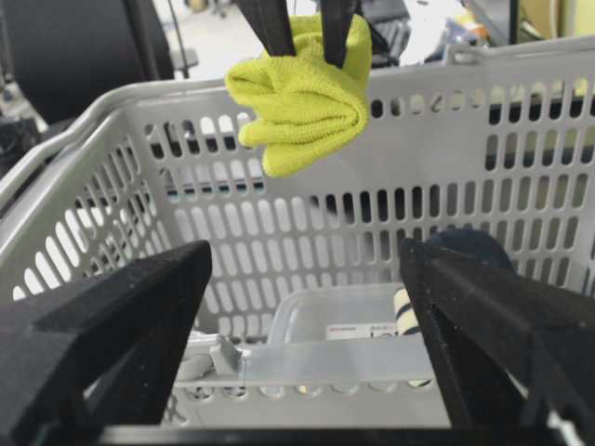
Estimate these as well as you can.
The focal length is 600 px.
1. i need the depth for the surface at x=45, y=308
A: 44 mm
B: 20 mm
C: 9 mm
D: 97 mm
D: 97 mm
2. Which object has the greater depth, the surface at x=165, y=320 or the surface at x=206, y=340?
A: the surface at x=165, y=320
B: the surface at x=206, y=340
B: the surface at x=206, y=340
3. Identify the one closer to the camera: the surface at x=191, y=273 or the surface at x=465, y=282.
A: the surface at x=191, y=273
B: the surface at x=465, y=282
B: the surface at x=465, y=282
4. How far is the surface at x=191, y=273 from the surface at x=465, y=282?
A: 18 mm
B: 10 mm
C: 34 mm
D: 63 mm
D: 63 mm
5. Which sits in front relative to the camera, the surface at x=277, y=373 or the surface at x=570, y=413?
A: the surface at x=277, y=373
B: the surface at x=570, y=413
B: the surface at x=570, y=413
6. In three-dimensional space, how far apart are the surface at x=165, y=320 and the surface at x=570, y=413?
A: 42 mm
B: 20 mm
C: 85 mm
C: 85 mm
